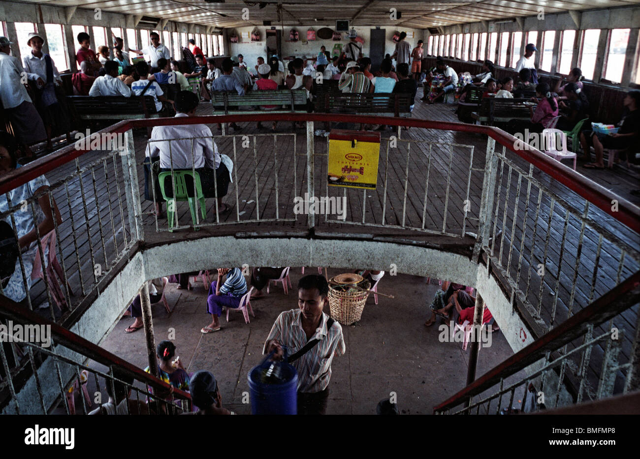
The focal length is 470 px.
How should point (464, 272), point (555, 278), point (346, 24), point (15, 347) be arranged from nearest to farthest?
1. point (15, 347)
2. point (555, 278)
3. point (464, 272)
4. point (346, 24)

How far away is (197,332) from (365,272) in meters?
3.67

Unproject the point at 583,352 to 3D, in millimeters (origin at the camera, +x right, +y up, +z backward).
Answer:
(1563, -734, -2787)

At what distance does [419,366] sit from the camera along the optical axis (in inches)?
290

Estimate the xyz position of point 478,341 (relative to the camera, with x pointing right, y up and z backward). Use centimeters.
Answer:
(181, -128, -535)

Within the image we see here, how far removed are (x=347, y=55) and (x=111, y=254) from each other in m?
19.7

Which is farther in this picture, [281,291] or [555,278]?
[281,291]

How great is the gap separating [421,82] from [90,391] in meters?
21.7

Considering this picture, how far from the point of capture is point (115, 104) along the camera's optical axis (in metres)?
9.70

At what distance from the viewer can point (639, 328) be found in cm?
189

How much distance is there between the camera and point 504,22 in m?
19.7

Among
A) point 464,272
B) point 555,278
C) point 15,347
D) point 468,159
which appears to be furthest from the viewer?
point 468,159

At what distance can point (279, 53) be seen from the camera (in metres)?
30.8

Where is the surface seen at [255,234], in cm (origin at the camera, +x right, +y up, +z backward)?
(-71, -5, -518)

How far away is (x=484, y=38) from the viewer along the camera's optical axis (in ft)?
74.0

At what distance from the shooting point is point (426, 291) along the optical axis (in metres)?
9.73

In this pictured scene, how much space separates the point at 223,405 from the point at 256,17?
2232cm

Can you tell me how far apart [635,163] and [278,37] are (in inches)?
1069

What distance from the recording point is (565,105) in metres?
9.88

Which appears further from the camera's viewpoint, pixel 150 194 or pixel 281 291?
pixel 281 291

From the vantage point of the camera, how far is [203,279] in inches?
405

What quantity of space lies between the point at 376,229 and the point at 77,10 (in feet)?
43.8

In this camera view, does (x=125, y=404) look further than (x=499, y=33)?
No
